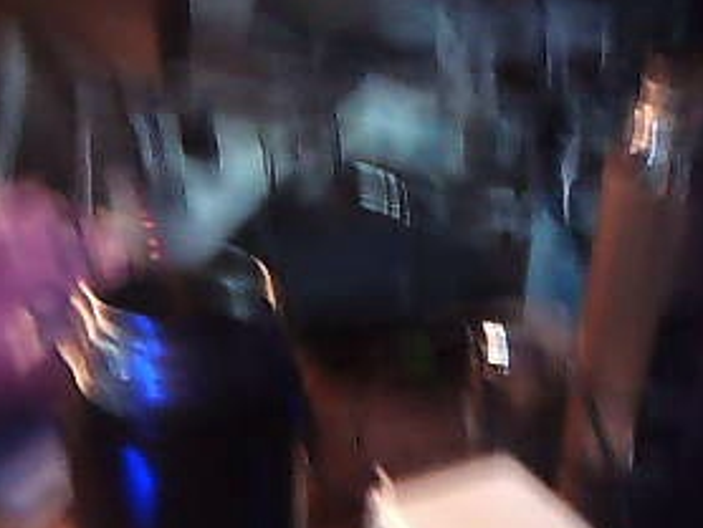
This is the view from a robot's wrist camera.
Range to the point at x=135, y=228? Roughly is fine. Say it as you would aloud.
Seventy-seven centimetres.

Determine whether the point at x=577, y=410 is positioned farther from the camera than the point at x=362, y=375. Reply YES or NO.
NO.

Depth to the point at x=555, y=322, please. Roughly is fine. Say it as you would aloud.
Sixty-one centimetres.

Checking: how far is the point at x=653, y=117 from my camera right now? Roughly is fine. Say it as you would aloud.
Forty-seven centimetres.

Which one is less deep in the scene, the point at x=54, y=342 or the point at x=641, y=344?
The point at x=641, y=344.

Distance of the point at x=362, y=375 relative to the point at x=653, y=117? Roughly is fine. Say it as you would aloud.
Twenty-six centimetres.

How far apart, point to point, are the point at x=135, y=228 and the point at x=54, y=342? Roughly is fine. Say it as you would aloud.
Twenty centimetres.

